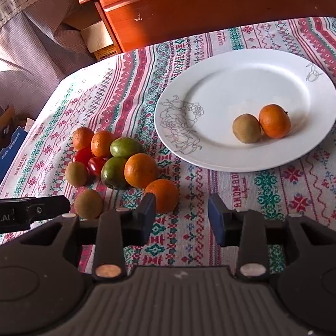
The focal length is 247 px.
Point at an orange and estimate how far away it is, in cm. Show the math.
Pixel: (164, 194)
Edge pixels: (155, 180), (173, 210)
Size in pixels = √((173 − 155)² + (210 − 180)²) = 35 px
Physical size ≈ 2.8 cm
Depth = focal length × physical size / size in pixels = 247 × 2.8 / 35 = 19.8 cm
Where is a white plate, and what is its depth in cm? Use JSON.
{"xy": [236, 78], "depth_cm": 30.1}
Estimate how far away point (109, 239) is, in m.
0.073
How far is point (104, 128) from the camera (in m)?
0.318
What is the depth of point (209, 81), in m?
0.311
